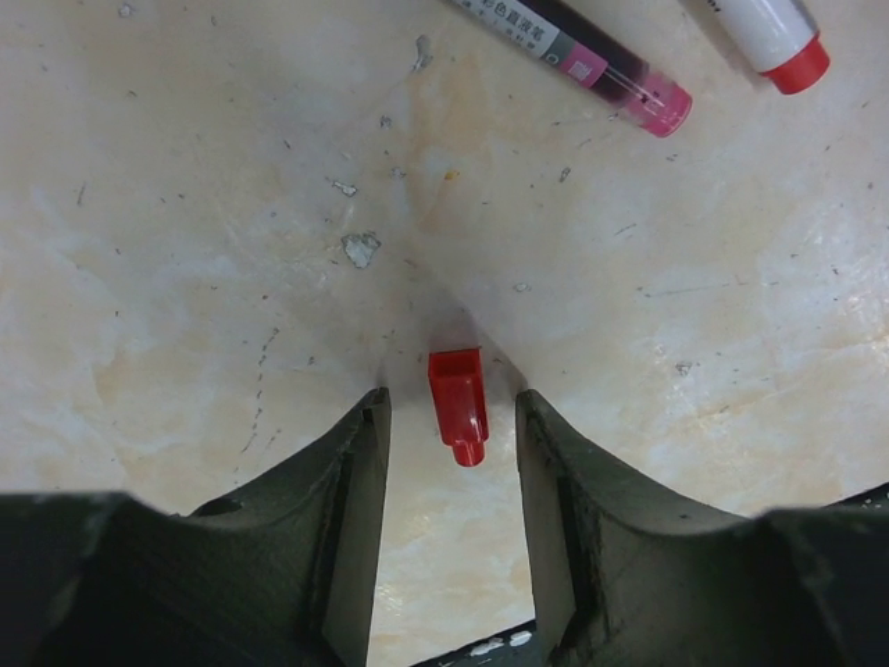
Operator: Which way is the short red cap at [803, 70], left or right of the gripper jaws?
Robot: Right, judging by the image.
Operator: The short red cap at [803, 70]: how far in front of the fingers, along the direction the hand points (cm)?
Robot: It's 1.6 centimeters.
